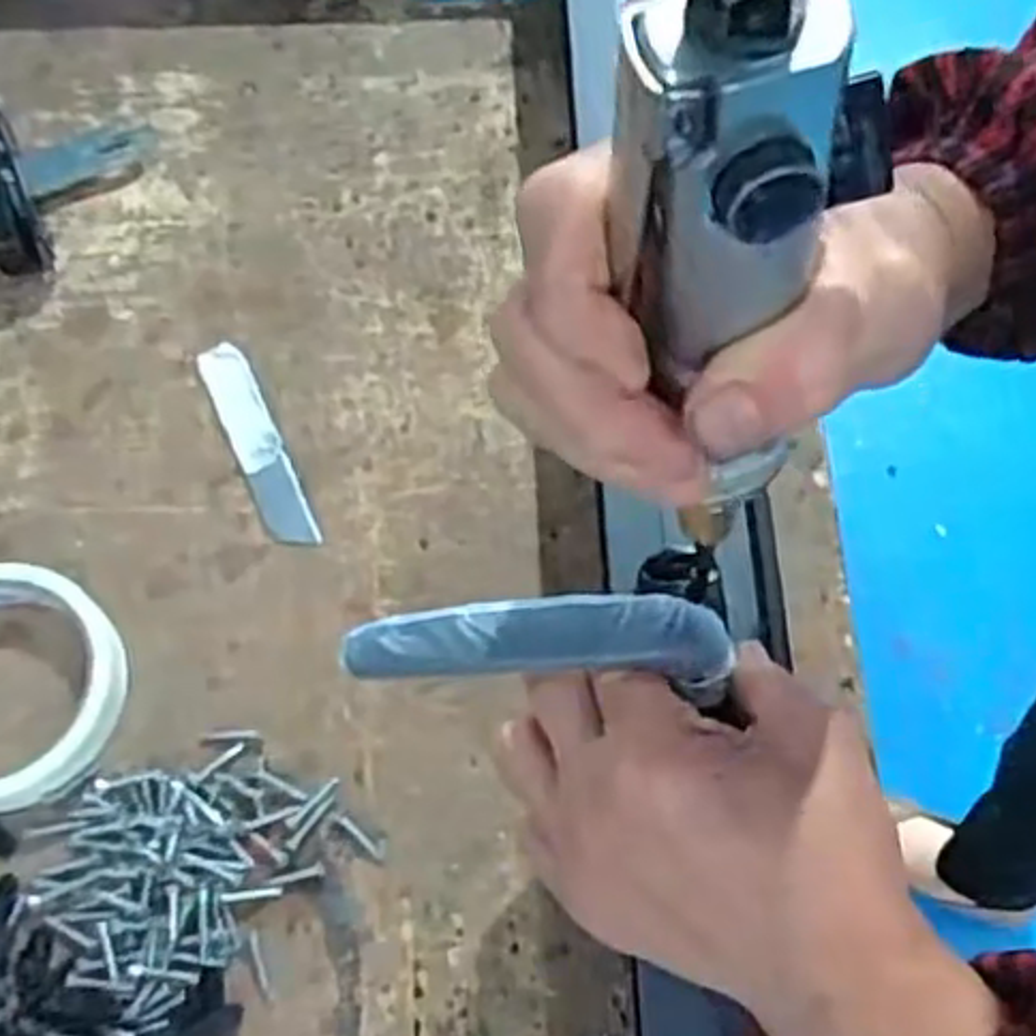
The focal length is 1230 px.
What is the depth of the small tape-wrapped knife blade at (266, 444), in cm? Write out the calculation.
Edge pixels: (218, 343), (304, 546)
True size ~ 9.3 cm
Apparent size = sqrt((304 - 218)**2 + (546 - 343)**2) = 220 px
Distance from the camera = focal length * true size / apparent size = 1230 * 9.3 / 220 = 52.0 cm
